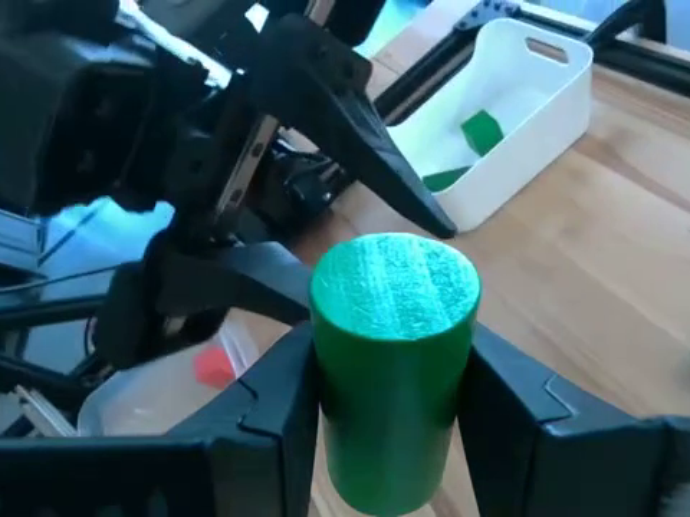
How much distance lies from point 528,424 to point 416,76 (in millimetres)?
611

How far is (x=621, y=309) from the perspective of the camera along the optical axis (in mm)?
371

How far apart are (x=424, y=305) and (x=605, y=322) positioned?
355 mm

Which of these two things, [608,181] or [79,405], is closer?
[608,181]

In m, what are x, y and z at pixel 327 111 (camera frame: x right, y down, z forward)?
(-0.006, -0.047, 0.148)

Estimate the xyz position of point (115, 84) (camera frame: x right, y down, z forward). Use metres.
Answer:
(-0.068, -0.052, 0.136)

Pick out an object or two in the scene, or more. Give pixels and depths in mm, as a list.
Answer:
- green cylinder (393, 365): 74 mm

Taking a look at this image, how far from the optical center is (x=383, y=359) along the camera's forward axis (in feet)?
0.24

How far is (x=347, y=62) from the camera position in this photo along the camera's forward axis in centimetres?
15.7

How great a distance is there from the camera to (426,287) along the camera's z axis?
80 millimetres

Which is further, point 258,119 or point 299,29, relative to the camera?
point 258,119

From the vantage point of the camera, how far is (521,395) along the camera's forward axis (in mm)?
69

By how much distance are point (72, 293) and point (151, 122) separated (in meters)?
0.46

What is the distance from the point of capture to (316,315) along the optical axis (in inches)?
3.12

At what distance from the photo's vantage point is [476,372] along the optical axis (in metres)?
0.08

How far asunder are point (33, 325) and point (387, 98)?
50.2 centimetres

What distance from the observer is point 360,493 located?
102mm

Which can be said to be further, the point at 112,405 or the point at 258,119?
the point at 112,405
